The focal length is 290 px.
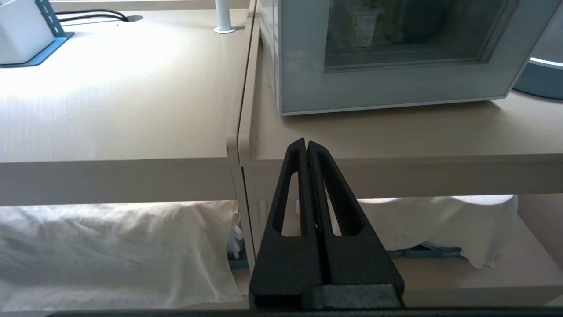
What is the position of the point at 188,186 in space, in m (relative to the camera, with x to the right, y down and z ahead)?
(-0.137, 0.036, 0.427)

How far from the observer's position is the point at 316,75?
0.397m

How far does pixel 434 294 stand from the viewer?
77.4 centimetres

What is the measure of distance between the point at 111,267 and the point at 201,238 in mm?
259

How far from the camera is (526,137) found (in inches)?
16.74

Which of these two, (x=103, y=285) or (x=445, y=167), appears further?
(x=103, y=285)

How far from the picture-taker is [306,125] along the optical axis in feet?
1.451

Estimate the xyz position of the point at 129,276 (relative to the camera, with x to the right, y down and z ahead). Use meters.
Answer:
(-0.391, 0.293, 0.739)

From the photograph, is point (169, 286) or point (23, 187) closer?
point (23, 187)

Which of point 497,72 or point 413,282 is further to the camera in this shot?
point 413,282

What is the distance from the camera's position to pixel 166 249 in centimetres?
70.5

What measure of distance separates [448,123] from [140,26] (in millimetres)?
775

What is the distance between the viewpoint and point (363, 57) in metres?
0.396

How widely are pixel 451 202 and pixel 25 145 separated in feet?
2.629

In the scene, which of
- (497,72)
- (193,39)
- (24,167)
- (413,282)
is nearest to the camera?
(24,167)

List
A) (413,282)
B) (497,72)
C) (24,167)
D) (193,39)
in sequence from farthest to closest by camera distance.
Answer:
(413,282)
(193,39)
(497,72)
(24,167)

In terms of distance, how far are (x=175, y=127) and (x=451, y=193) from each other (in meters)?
0.446

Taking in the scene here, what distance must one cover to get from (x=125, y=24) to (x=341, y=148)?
72.4 cm

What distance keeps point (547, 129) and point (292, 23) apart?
0.423 metres

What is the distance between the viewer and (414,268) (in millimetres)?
788

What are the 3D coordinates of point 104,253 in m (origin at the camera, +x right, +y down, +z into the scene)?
(-0.438, 0.226, 0.714)

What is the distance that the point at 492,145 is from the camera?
41.2 cm

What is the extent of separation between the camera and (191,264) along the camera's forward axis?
0.709 metres
